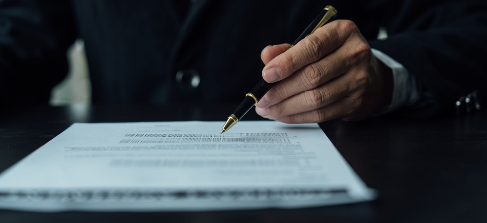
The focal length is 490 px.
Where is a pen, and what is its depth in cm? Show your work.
Position in the image: (267, 86)
Edges: (221, 133), (332, 6)
Size in pixels = sqrt((332 - 221)^2 + (133 - 6)^2) = 169 px
Actual size: about 13.0 cm
Depth = focal length * actual size / size in pixels = 490 * 13.0 / 169 = 37.7 cm
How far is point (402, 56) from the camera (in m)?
0.456
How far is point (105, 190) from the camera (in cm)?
26.6
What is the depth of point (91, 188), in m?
0.266
